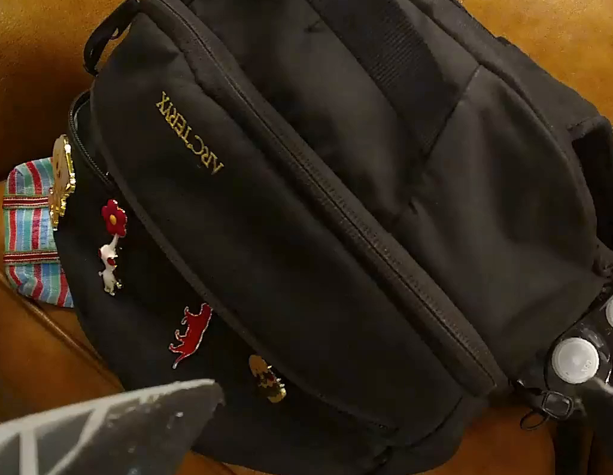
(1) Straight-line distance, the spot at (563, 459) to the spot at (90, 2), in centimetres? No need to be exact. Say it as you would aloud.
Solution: fifty-five centimetres
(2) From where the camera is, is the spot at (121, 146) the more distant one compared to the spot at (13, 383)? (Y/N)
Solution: N
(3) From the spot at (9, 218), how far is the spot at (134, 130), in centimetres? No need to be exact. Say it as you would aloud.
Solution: twenty centimetres
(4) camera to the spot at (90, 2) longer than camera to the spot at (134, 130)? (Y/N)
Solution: Y
